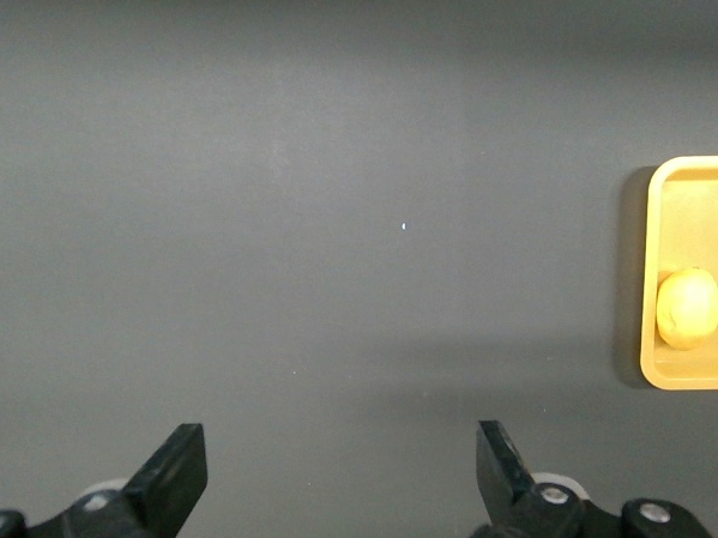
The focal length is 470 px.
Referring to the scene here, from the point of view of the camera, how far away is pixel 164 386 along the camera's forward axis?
578 mm

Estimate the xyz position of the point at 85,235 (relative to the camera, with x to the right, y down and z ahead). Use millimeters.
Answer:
(-327, -40, 562)

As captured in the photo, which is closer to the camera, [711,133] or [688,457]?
[711,133]

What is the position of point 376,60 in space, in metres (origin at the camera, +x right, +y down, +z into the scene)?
(0.021, -0.236, 0.527)

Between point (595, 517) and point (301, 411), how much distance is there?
0.503 meters

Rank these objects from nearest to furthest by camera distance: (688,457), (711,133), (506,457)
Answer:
(506,457)
(711,133)
(688,457)

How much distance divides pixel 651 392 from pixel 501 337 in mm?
199

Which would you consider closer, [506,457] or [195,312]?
[506,457]

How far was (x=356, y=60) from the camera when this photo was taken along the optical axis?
20.78 inches

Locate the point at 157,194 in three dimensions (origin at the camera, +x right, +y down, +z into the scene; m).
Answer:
(-0.237, -0.087, 0.553)

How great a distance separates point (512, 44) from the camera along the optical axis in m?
0.519

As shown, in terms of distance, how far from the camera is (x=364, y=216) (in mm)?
546

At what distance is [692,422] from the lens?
21.86 inches

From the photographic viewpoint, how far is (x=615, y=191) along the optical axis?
53.0 cm

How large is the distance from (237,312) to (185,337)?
73mm

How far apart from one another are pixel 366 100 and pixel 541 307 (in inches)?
12.52

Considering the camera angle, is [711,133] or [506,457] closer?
[506,457]

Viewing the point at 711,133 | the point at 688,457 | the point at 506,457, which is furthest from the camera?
the point at 688,457

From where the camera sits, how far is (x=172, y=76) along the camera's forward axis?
53.8 centimetres

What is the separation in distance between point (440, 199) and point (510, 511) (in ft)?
1.501

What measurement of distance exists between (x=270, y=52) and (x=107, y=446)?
523 millimetres

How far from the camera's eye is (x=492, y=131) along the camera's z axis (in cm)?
52.9

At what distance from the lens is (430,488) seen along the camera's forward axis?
578mm
